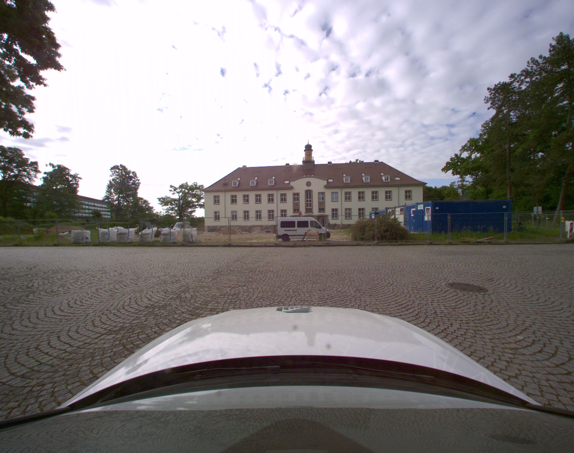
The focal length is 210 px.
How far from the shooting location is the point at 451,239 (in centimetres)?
1606

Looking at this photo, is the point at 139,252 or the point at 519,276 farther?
the point at 139,252

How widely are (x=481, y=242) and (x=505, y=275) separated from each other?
34.9 feet

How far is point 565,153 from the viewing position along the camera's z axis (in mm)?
23235

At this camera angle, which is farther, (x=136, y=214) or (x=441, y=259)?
(x=136, y=214)

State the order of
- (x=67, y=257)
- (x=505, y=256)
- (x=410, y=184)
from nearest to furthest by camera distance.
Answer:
(x=505, y=256), (x=67, y=257), (x=410, y=184)

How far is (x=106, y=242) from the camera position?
57.5 ft

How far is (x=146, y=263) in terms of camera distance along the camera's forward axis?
8744mm

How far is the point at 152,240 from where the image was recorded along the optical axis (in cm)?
1754

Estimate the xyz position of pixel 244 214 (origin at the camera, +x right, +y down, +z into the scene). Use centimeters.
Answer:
(-1097, -264, 5085)

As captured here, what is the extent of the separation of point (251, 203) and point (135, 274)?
145ft

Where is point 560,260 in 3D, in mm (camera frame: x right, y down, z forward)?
(9776, 1248, 7803)

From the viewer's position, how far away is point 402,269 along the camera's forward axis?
6.66 metres

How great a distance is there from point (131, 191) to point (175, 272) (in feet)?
278

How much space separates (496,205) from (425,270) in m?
16.4

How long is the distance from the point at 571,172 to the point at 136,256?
147 ft

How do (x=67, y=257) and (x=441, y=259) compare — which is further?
(x=67, y=257)

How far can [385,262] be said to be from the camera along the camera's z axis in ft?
26.1

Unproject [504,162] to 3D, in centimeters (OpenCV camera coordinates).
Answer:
(3501, -1021, 3517)

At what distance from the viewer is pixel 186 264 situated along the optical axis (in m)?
8.29

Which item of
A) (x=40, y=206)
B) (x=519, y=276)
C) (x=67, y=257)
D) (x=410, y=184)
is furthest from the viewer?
(x=40, y=206)

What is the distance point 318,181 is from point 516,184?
33.1 m

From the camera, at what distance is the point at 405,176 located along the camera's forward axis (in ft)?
162
